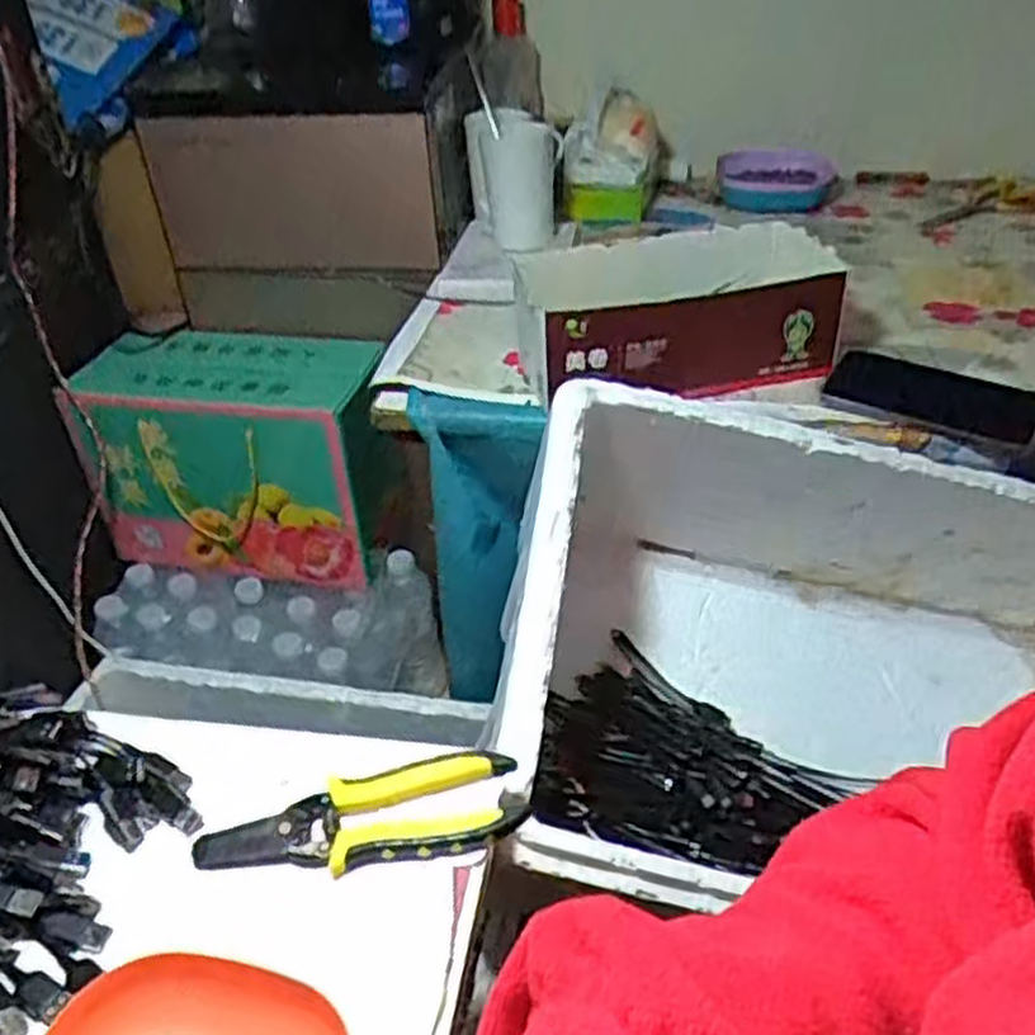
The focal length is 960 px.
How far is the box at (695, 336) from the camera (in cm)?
77.2
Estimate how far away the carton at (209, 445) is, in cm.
109.9
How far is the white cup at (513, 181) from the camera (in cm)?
102.9
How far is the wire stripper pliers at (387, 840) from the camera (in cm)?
50.7
